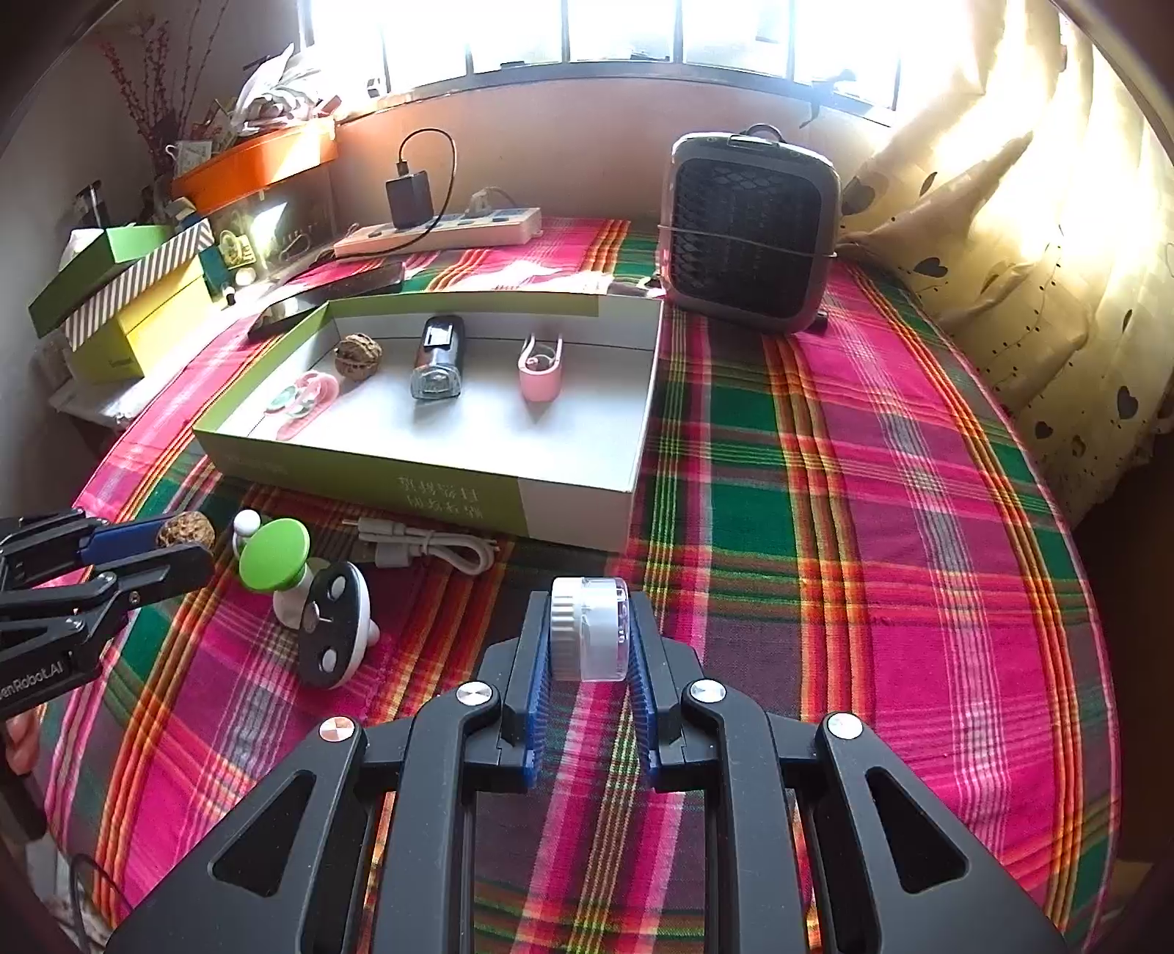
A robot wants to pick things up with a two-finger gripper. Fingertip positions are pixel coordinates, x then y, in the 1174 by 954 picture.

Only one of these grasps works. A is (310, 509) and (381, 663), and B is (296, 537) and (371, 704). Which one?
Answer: B

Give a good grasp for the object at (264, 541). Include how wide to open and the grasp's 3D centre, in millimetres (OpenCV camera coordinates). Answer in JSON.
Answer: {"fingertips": [[251, 600], [340, 541]], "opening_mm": 49, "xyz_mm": [-119, 33, 157]}

